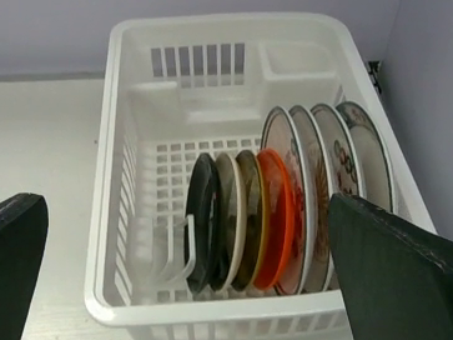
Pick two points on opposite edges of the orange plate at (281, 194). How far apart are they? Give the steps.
Actual size ≈ 12.8 cm
Edge pixels: (273, 286), (277, 154)
Size in the image = √((277 − 273)² + (286 − 154)²) = 132 px
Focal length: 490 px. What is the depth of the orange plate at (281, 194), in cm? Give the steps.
Depth = focal length × actual size ÷ size in the image = 490 × 12.8 ÷ 132 = 47.5 cm
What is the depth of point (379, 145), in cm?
43.3
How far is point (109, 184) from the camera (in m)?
0.49
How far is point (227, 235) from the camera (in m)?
0.48
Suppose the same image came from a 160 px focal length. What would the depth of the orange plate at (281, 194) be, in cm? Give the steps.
Depth = focal length × actual size ÷ size in the image = 160 × 12.8 ÷ 132 = 15.5 cm
